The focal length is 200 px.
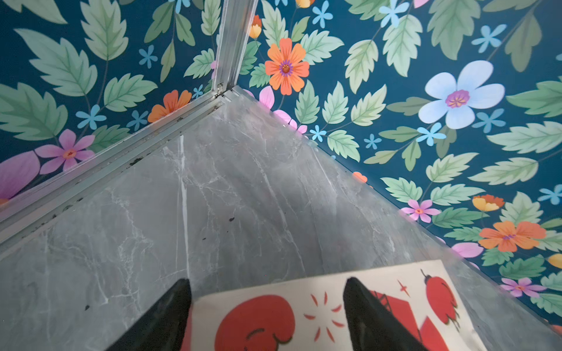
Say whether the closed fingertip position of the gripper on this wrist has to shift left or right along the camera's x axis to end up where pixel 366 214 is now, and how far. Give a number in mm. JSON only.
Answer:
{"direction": "right", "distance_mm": 171}

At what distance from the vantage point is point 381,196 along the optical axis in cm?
39.5

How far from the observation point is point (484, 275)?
1.352 ft

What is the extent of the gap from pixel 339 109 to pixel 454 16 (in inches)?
6.69

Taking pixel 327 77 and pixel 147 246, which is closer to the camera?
pixel 147 246

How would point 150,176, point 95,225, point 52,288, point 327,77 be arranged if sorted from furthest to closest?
point 327,77, point 150,176, point 95,225, point 52,288

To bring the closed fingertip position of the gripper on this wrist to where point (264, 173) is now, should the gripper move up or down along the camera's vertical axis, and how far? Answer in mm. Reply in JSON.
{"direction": "up", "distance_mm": 58}

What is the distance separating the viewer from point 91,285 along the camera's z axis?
17.0cm

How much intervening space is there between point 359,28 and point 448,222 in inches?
14.81

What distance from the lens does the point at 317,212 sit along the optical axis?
0.305m

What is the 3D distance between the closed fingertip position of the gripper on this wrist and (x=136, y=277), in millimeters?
157

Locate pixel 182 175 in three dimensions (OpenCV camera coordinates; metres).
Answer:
(-0.112, -0.002, 0.254)

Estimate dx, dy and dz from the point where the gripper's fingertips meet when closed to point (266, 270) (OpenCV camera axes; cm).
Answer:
(-0.3, 5.1, 13.7)

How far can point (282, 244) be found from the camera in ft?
0.842

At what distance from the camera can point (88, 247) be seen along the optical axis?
0.182 m

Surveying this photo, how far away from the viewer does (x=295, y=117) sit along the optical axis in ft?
1.350

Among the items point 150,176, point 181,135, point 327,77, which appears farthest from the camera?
point 327,77

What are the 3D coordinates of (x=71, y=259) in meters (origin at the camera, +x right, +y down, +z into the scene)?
(-0.175, 0.068, 0.173)

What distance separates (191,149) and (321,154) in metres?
0.241

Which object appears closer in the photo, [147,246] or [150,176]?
[147,246]

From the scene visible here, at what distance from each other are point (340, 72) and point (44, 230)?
413mm

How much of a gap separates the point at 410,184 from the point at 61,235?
0.507 m

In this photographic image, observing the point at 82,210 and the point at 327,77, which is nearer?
the point at 82,210

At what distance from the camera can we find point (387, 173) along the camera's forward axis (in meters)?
0.389

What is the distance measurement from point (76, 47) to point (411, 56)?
402mm

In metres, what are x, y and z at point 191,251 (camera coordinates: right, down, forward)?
(-0.084, 0.074, 0.213)

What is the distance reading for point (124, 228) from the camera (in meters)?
0.200
